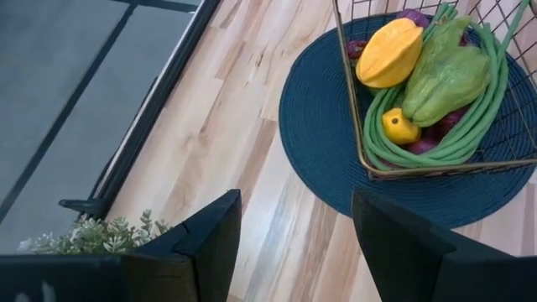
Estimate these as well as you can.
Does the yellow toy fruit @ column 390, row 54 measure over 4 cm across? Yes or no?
yes
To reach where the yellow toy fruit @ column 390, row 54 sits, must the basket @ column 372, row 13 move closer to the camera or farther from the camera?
closer
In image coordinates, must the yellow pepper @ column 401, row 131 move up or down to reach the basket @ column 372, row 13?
up
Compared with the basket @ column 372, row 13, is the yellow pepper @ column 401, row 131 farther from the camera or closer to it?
closer
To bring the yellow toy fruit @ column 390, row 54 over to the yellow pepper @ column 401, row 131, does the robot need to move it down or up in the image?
down
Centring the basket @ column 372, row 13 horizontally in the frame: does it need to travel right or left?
left
